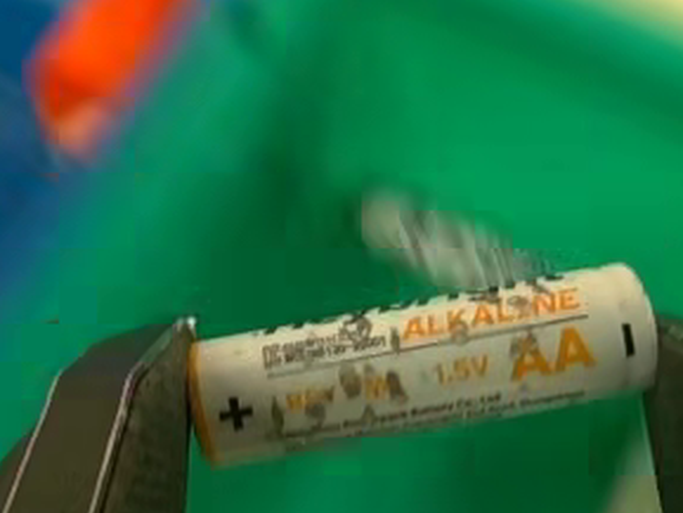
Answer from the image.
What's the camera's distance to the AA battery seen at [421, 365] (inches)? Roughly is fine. 4 in.
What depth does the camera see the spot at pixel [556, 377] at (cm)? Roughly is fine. 9 cm.
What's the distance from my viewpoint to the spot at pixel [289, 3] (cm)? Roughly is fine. 15 cm.
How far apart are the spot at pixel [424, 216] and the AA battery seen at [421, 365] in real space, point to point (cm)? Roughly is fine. 9 cm.
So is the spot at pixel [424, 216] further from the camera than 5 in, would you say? Yes.
